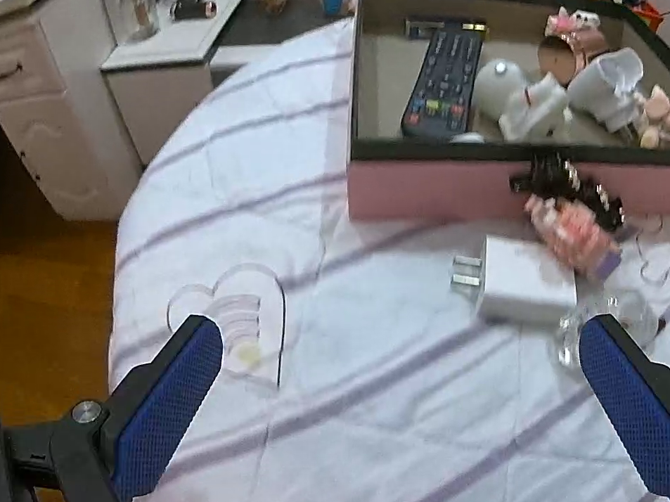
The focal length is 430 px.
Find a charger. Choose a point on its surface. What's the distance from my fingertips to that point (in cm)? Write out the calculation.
Where the fingertips would meet: at (395, 306), depth ≈ 13.1 cm
Charger: at (522, 282), depth ≈ 20.6 cm
Ahead = object depth − fingertip depth = 20.6 − 13.1 = 7.5 cm
Right of the fingertips ≈ 6.3 cm
Down from the fingertips ≈ 0.9 cm
Total distance = √(ahead² + right² + down²) = √(7.5² + 6.3² + 0.9²) = 9.8 cm
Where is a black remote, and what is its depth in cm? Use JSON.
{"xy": [436, 113], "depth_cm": 29.4}
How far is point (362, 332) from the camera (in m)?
0.201
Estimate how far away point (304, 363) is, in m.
0.188
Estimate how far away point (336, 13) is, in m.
1.054
